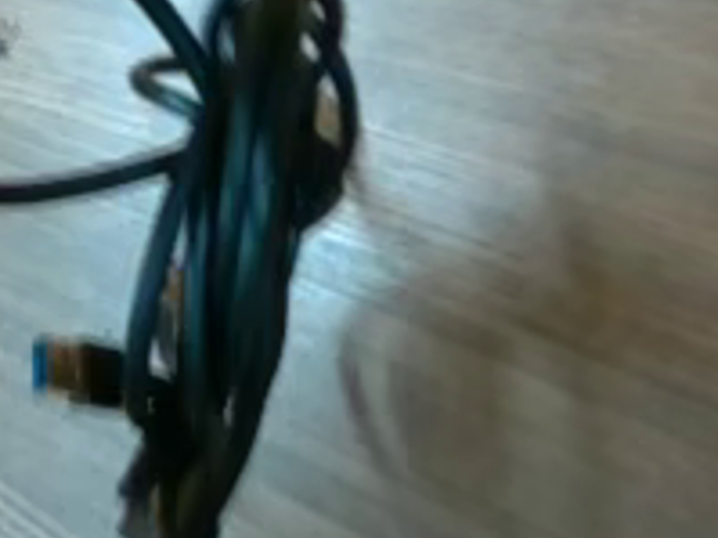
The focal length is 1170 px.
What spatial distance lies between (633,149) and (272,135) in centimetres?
15.1

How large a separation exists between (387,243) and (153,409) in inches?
5.90

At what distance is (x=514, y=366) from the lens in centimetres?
34.5

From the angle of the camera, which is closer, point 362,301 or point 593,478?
point 593,478

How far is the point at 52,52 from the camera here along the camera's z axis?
1.447 ft

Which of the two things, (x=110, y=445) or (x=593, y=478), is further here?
(x=110, y=445)

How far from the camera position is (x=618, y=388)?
13.10 inches

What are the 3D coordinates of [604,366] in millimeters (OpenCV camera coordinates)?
(65, 27, 335)

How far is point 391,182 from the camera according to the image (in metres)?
0.373

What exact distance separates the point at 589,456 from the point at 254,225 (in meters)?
0.145

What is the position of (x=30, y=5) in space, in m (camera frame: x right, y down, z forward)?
(-0.131, -0.106, 0.453)

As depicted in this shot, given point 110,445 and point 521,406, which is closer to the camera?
point 521,406

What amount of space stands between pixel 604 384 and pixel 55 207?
0.205 meters

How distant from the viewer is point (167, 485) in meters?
0.233

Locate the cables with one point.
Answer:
(232,276)

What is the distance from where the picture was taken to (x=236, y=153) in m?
0.226

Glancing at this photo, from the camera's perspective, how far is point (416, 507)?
0.346 meters

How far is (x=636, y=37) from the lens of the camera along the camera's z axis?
35.4 cm
